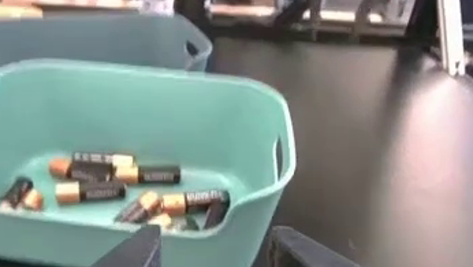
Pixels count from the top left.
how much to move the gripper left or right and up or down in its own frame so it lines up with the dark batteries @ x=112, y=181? 6.3 centimetres to the left / 7.2 centimetres down.
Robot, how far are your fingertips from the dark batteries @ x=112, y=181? ~25.2 centimetres.
